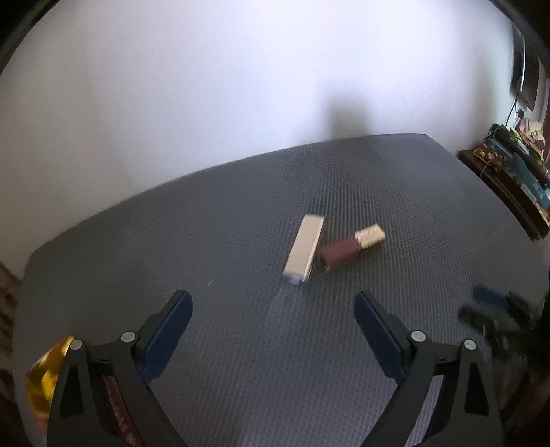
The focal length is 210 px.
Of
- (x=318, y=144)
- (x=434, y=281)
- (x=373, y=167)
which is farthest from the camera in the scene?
(x=318, y=144)

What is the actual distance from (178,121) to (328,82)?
0.980ft

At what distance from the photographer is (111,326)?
182 mm

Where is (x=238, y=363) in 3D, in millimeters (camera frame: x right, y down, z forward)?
(-33, 121, 165)

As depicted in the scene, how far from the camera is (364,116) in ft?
1.28

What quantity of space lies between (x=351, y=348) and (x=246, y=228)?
0.19 metres

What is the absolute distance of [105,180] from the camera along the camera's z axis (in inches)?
14.04

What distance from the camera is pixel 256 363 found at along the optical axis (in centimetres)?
16.5

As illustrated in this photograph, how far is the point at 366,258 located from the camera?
0.745 feet

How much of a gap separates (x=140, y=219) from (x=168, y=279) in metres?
0.14

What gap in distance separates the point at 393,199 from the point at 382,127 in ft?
0.82

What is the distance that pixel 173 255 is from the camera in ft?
0.81

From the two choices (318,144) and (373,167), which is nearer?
(373,167)

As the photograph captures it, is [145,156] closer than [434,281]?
No

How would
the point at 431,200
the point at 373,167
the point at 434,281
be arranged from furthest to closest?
1. the point at 373,167
2. the point at 431,200
3. the point at 434,281

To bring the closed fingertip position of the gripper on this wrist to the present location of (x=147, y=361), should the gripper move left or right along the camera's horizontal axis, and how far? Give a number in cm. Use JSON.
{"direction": "left", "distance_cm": 4.6}

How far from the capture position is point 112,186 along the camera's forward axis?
0.37 meters

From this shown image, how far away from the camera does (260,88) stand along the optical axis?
1.039ft

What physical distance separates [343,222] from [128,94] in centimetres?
43.8

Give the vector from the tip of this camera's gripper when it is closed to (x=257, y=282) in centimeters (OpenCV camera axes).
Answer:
(-1.7, 1.9, 8.8)

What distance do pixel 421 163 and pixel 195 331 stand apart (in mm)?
492

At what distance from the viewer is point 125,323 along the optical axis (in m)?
0.19

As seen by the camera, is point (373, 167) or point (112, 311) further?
point (373, 167)

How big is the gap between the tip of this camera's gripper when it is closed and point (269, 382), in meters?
0.10

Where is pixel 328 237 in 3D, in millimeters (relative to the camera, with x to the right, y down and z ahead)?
(66, 6, 250)

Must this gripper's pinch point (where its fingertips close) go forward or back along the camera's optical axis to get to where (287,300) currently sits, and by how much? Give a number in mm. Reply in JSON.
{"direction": "forward", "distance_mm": 73}

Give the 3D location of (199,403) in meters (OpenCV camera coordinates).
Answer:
(-0.069, 0.159, 0.137)
